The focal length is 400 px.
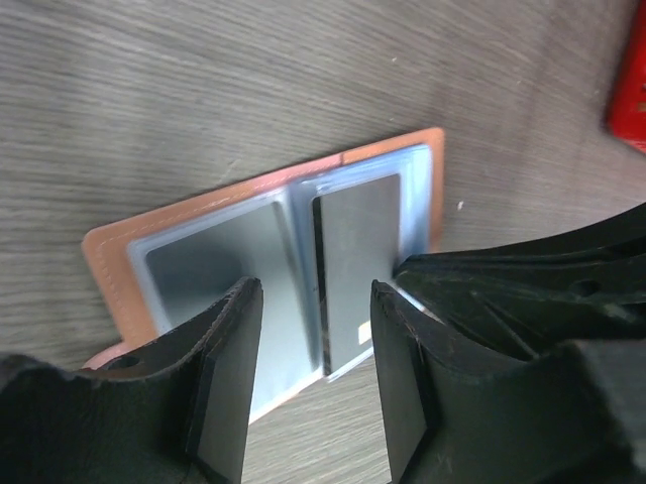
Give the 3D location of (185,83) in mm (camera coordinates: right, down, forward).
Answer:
(-45, -52, 128)

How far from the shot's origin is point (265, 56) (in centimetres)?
14.1

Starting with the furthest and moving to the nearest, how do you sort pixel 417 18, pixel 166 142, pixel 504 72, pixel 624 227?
pixel 504 72 → pixel 417 18 → pixel 624 227 → pixel 166 142

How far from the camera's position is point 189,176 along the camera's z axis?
0.136m

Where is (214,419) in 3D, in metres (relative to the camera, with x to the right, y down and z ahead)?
(-0.023, 0.038, 0.084)

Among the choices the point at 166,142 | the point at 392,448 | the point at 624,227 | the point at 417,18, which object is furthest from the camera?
the point at 417,18

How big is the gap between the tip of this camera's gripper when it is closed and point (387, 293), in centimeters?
3.3

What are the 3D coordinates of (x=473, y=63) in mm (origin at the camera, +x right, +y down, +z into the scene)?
(80, -96, 209)

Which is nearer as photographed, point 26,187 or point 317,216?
point 26,187

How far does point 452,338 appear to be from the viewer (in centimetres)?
9.0

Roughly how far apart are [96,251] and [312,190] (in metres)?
0.081

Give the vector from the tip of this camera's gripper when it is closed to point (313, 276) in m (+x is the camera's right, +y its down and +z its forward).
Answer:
(-0.001, -0.004, 0.024)

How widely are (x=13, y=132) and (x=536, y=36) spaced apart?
26.6 cm

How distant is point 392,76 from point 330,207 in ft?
0.221

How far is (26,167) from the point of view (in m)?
0.109

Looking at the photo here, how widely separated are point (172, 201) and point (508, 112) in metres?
0.204

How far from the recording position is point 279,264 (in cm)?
16.5

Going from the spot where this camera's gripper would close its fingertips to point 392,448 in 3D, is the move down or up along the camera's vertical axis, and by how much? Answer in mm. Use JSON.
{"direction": "down", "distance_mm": 38}

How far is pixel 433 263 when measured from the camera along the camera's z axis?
0.187 meters

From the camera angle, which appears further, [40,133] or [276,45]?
[276,45]

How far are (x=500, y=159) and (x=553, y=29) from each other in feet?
0.290

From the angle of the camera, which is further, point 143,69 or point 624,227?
point 624,227

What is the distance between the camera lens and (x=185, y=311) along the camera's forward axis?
0.478 feet

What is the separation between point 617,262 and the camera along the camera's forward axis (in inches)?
5.61

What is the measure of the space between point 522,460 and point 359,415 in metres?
0.193

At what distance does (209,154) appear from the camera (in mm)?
138

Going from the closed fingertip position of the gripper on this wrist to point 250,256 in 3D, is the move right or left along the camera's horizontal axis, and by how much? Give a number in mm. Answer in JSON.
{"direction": "left", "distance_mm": 26}
